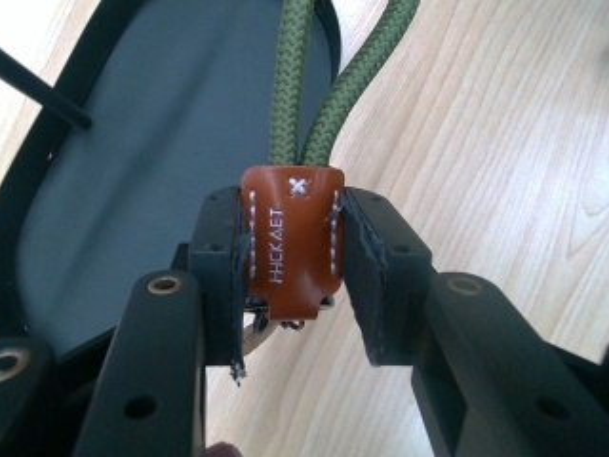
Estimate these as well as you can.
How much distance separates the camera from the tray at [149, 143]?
26.6 cm

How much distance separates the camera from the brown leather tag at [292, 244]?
9.5 cm

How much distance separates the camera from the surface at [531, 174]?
28.4 cm

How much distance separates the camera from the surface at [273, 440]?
26.4 cm

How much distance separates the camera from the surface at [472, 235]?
27.9 cm

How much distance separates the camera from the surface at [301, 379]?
26.7 cm

